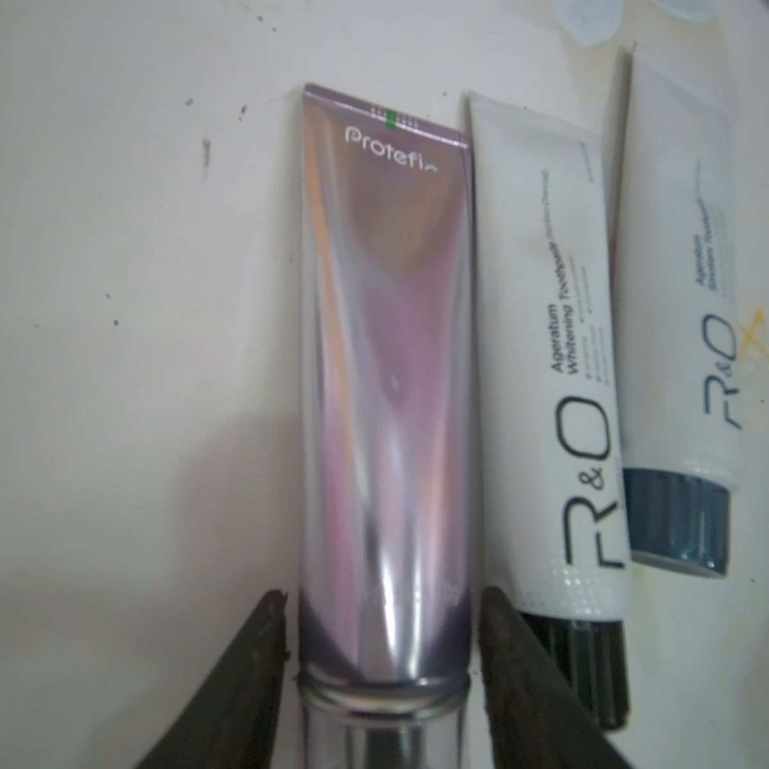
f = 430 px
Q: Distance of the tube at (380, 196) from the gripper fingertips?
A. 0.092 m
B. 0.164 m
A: A.
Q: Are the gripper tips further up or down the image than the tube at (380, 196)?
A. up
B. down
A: B.
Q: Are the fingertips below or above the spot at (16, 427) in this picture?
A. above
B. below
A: B.
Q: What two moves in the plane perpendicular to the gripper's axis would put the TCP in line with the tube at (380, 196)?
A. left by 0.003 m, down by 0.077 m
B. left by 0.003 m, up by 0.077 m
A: B.
